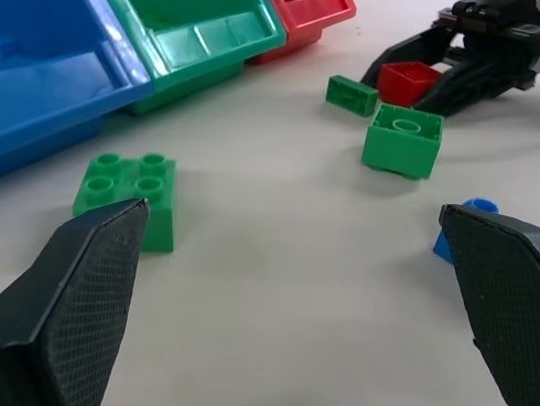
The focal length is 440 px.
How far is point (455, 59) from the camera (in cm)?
29.6
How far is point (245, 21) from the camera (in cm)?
26.5
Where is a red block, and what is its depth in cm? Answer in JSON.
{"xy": [403, 82], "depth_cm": 25.9}
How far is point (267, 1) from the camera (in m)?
0.28
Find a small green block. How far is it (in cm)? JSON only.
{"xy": [347, 94], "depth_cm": 26.5}
